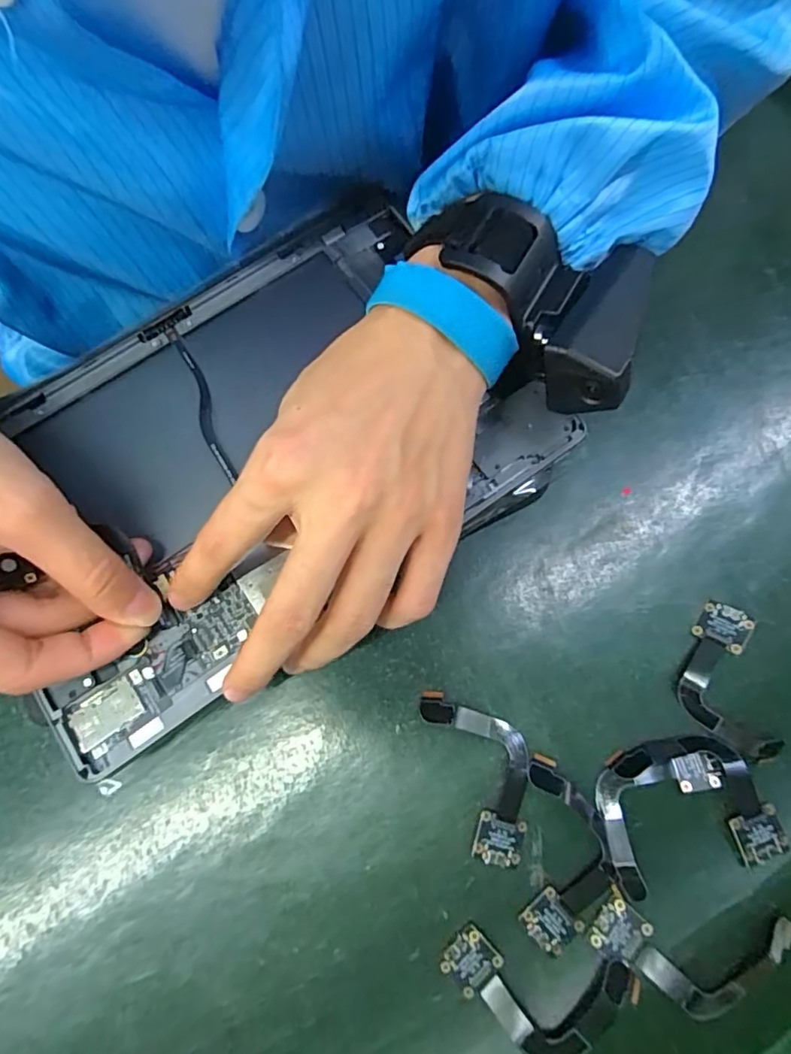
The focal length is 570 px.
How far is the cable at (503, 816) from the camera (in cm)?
24.2
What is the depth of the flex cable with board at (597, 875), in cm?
23.3
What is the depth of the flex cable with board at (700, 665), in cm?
24.7
